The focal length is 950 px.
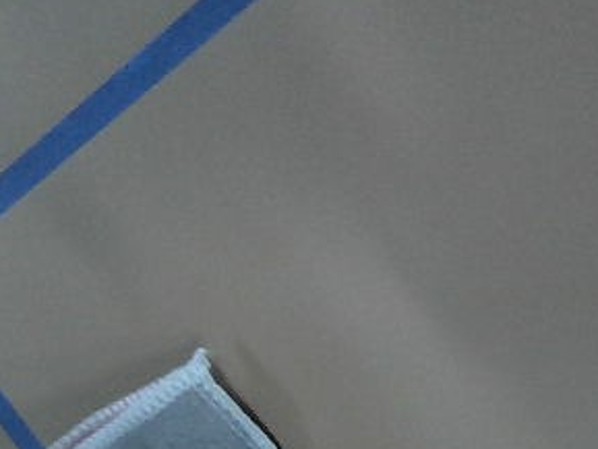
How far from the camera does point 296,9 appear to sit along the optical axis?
27.4 cm

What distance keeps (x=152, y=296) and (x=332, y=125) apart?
0.279 ft

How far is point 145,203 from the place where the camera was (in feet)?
1.003

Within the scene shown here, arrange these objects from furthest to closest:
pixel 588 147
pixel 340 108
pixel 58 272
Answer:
pixel 58 272
pixel 340 108
pixel 588 147

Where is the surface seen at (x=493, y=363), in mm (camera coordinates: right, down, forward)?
(58, 41, 280)

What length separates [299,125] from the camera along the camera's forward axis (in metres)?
0.282

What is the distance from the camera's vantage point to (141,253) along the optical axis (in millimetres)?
311

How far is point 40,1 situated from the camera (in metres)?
0.300

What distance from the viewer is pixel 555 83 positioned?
0.835 feet

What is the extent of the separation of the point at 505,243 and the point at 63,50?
14.6 cm

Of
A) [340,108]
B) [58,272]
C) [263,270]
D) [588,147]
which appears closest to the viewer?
[588,147]

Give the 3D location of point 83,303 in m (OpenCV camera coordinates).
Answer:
(-0.072, 0.026, 0.323)

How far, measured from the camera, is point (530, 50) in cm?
25.5

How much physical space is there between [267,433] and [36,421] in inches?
3.49

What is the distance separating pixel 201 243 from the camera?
302 millimetres

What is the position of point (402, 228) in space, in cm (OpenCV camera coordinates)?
(3.0, 0.1, 27.9)

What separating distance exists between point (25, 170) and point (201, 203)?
0.062 meters

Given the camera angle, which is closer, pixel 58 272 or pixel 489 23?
pixel 489 23

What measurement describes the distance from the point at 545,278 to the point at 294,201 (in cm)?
7.7

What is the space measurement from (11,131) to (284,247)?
0.317 ft

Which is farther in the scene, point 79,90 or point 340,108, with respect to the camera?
point 79,90

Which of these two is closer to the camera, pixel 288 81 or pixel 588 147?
pixel 588 147

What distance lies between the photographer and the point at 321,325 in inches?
11.66
